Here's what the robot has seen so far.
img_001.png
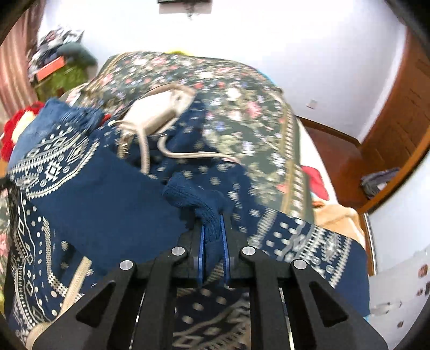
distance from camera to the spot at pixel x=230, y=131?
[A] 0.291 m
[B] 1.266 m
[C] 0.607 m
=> [A] 0.291 m
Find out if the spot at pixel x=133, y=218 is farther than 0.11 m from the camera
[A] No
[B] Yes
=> [B] Yes
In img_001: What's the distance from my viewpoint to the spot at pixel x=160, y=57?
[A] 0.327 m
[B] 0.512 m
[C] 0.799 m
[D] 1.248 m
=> [B] 0.512 m
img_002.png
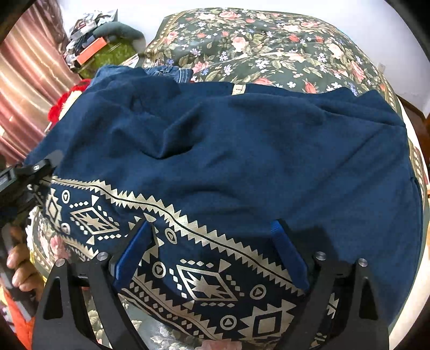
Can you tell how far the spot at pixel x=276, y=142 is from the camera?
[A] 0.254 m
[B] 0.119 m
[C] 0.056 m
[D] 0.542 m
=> [B] 0.119 m
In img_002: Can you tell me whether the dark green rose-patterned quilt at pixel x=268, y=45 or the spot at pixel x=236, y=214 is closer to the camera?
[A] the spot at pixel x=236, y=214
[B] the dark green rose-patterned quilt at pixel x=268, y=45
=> [A] the spot at pixel x=236, y=214
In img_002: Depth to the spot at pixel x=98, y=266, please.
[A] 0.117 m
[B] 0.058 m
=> [B] 0.058 m
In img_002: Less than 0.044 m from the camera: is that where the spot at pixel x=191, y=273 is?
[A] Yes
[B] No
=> [B] No
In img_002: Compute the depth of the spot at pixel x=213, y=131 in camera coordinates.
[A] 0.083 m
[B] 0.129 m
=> [B] 0.129 m
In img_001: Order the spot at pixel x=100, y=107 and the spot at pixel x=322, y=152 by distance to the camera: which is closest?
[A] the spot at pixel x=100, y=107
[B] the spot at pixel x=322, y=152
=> [A] the spot at pixel x=100, y=107
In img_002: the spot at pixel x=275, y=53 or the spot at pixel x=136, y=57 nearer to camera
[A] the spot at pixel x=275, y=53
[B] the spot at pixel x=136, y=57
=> [A] the spot at pixel x=275, y=53
